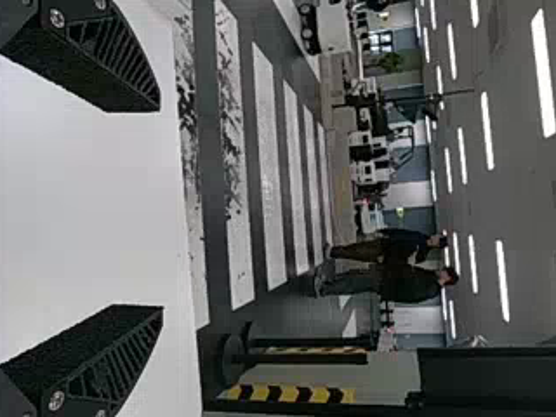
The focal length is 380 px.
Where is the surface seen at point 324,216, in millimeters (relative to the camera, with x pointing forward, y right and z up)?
(6021, 742, -125)

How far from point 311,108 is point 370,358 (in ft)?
13.27

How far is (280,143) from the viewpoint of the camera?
13.142 ft

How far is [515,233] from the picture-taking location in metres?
5.05

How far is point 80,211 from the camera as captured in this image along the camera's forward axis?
49.0cm

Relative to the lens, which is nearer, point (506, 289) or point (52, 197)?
point (52, 197)

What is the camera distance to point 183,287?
691mm

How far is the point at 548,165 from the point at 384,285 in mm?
2721

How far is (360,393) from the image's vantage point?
88.91 inches

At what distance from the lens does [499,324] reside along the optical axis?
618.0 cm

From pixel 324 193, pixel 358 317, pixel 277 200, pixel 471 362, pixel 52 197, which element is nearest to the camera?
pixel 52 197

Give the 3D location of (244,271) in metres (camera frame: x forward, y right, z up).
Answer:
(2.833, -0.248, -0.472)

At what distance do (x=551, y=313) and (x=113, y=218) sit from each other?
4.87 metres

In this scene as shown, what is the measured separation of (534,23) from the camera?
12.141ft

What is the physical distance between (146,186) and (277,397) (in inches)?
81.58

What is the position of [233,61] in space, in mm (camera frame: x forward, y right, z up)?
(2970, -344, 1152)

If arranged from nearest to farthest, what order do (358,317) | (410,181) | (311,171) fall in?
(311,171) < (358,317) < (410,181)

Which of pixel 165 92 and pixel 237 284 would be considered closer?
pixel 165 92

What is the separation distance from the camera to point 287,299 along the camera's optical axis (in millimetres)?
3813

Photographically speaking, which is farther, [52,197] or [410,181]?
[410,181]

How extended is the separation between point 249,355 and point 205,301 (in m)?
0.47

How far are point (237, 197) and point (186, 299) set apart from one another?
84.83 inches

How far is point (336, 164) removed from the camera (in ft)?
24.39
